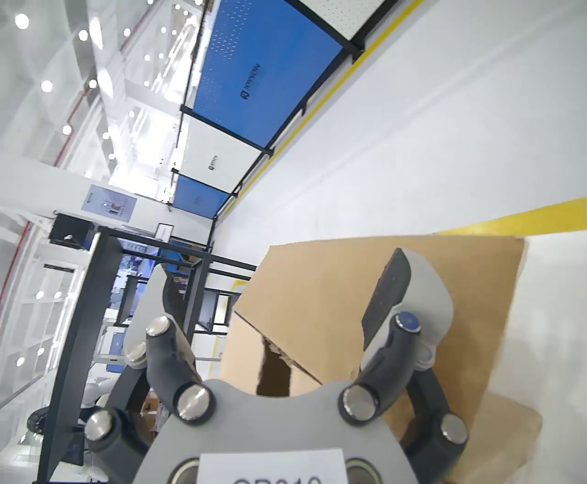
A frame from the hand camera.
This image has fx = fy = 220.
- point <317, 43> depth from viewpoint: 6ft
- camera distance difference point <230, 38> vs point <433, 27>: 2ft
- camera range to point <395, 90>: 4ft
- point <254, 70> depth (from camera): 6ft
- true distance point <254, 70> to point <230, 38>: 1ft
